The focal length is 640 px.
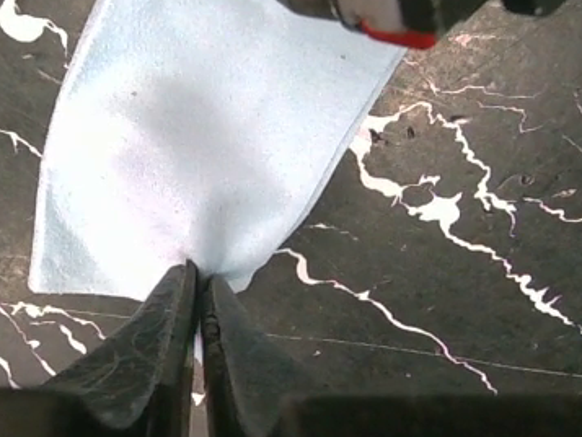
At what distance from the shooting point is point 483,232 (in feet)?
0.541

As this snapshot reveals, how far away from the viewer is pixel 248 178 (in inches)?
5.61

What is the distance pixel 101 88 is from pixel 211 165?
1.15 inches

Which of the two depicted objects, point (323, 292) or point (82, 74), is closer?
point (82, 74)

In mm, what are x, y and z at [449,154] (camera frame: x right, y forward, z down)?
(37, 156, -15)

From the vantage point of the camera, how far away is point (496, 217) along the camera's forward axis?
0.164 m

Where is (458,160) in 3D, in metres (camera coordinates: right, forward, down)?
(0.039, 0.157, -0.014)

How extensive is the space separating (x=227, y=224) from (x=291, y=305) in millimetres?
36

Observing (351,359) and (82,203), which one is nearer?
(82,203)

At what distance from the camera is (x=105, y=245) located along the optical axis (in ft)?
0.475

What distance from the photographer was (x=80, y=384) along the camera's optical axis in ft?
0.257

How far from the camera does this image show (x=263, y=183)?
143 millimetres

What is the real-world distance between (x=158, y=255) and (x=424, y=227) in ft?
0.215

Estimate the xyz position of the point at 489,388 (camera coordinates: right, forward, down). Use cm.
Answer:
(5.3, 18.3, 4.6)

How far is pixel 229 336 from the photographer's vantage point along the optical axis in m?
0.100

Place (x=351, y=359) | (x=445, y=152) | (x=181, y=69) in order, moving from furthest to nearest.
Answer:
(x=351, y=359) > (x=445, y=152) > (x=181, y=69)

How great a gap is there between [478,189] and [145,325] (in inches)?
3.62

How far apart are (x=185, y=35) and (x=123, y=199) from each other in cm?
3.9

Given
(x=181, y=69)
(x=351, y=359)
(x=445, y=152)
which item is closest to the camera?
(x=181, y=69)

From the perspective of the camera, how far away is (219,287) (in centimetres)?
12.9

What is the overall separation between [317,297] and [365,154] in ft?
0.131

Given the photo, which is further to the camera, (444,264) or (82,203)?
(444,264)

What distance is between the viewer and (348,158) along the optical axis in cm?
15.5
